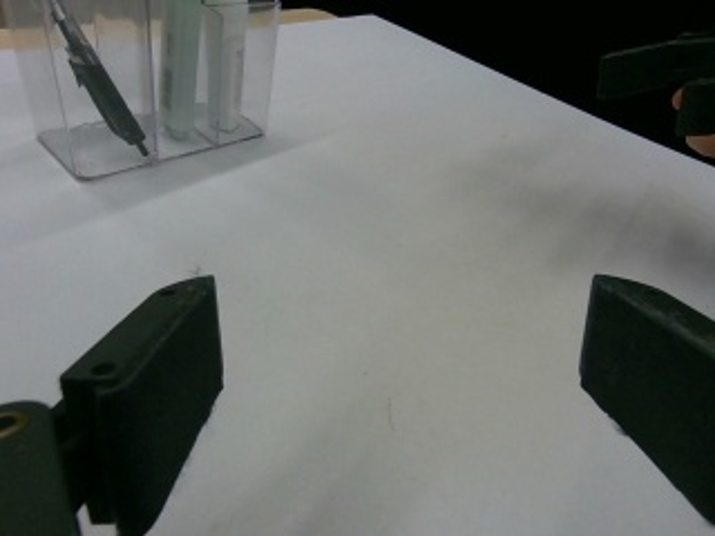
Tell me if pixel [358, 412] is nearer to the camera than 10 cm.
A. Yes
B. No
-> B.
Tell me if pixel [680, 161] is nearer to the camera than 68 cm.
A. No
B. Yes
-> B.
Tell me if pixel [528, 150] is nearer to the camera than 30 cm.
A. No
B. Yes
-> A.
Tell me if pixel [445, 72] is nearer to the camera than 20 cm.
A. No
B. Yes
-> A.
